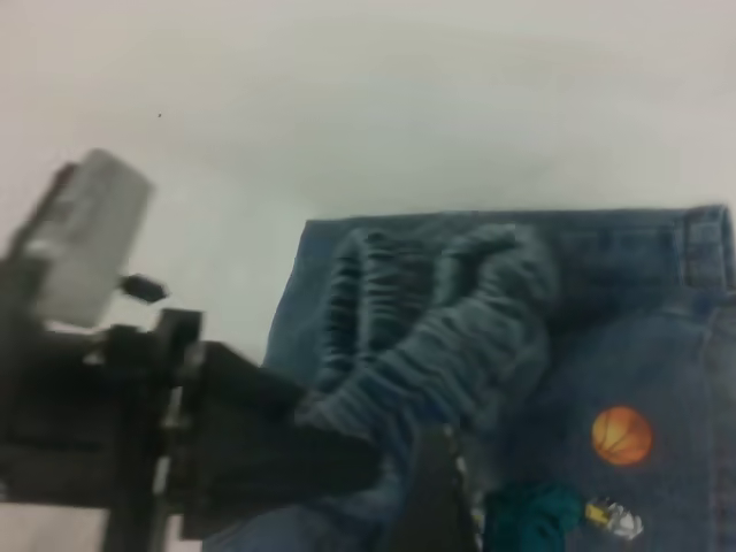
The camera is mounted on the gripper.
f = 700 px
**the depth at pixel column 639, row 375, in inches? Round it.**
13 in

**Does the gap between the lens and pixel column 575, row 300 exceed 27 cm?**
Yes

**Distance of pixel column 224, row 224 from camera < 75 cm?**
Yes

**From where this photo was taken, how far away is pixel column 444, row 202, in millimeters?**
422 mm

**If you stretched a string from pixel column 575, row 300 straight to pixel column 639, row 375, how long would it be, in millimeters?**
48 mm

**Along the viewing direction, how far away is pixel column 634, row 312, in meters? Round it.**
0.34 m

